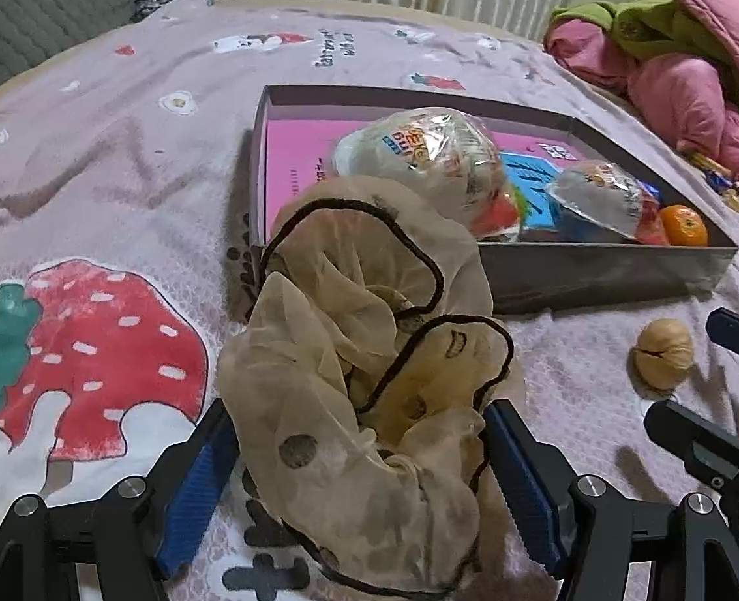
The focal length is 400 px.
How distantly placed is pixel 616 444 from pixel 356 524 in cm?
10.9

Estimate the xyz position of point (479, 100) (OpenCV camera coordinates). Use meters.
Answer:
(0.100, -0.180, 0.322)

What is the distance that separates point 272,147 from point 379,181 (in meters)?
0.176

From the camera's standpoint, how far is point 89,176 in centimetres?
20.9

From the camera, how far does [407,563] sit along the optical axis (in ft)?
0.265

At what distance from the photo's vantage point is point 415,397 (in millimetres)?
103

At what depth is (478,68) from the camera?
1.826 feet

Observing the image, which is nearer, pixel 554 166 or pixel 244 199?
pixel 244 199

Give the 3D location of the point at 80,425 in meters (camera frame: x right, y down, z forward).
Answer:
(-0.090, 0.039, 0.097)

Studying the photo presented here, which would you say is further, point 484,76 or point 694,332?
point 484,76

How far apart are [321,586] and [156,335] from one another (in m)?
0.094

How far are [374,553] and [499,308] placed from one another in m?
0.110

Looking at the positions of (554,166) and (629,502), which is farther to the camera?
(554,166)

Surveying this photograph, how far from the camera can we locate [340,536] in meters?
0.081

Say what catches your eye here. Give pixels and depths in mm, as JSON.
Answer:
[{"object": "beige gauze scrunchie", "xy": [360, 374], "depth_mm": 102}, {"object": "grey tray", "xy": [601, 276], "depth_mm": 163}]

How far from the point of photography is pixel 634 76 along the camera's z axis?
0.659m

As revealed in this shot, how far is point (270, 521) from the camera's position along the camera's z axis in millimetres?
91

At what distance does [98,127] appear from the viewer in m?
0.238
